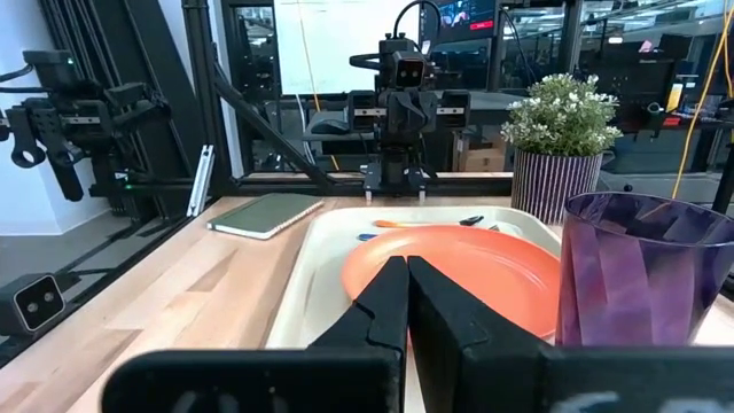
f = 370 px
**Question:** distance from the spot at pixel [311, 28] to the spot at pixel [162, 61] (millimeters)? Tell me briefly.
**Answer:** ~1085 mm

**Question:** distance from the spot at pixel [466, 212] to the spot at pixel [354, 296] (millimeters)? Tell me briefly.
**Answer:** ~308 mm

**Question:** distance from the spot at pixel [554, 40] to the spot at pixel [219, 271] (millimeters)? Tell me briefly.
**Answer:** ~3747 mm

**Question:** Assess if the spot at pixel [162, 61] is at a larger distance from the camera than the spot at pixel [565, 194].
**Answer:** Yes

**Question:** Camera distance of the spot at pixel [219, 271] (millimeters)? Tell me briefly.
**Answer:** 477 mm, roughly.

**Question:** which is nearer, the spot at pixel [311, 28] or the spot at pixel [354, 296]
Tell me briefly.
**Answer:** The spot at pixel [354, 296].

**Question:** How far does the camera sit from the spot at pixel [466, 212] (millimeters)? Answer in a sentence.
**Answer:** It's about 619 mm away.

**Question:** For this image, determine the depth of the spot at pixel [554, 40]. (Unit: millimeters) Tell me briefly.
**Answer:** Somewhere near 3336 mm.

